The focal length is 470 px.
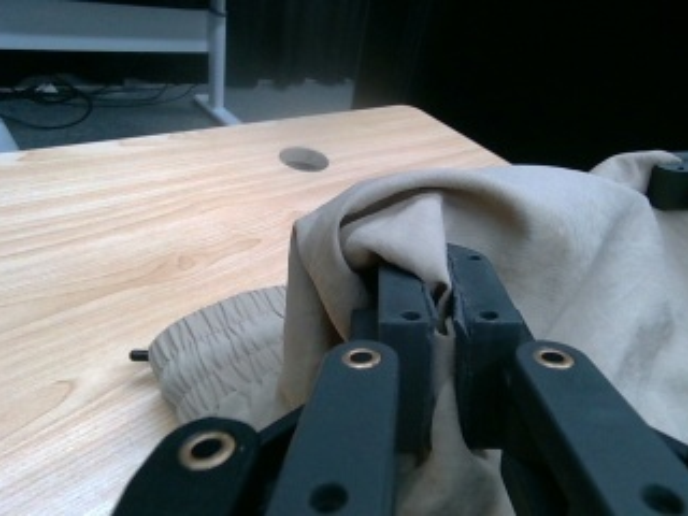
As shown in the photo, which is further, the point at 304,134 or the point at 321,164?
the point at 304,134

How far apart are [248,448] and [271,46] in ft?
7.858

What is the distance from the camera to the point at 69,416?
0.233 metres

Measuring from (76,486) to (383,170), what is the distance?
14.79 inches

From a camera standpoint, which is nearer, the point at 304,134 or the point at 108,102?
the point at 304,134

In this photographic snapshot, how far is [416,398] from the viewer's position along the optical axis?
80 mm

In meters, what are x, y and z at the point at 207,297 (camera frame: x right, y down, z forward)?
(-0.087, 0.026, 0.308)

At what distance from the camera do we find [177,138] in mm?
460

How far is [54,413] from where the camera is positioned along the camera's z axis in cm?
23.3

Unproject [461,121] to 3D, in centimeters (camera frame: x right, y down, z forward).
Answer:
(30.0, -34.8, 116.8)

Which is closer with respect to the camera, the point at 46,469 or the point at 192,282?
the point at 46,469

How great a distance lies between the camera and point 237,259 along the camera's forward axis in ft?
1.122

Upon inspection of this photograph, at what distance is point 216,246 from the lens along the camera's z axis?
349mm

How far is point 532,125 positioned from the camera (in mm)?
992

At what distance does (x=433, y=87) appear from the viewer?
1.228 metres

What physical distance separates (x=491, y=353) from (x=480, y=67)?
1.154m

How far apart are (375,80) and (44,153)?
3.810 feet

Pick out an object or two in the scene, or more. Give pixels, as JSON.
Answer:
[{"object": "ribbed cuff", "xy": [218, 349]}, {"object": "beige cloth", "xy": [572, 259]}]
